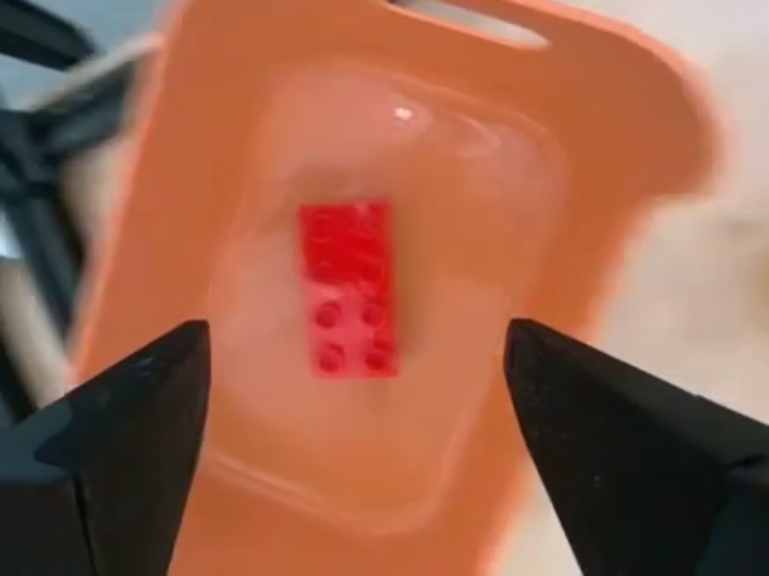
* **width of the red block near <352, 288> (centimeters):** 3.0
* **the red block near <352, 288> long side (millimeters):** 63
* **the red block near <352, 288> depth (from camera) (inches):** 8.2
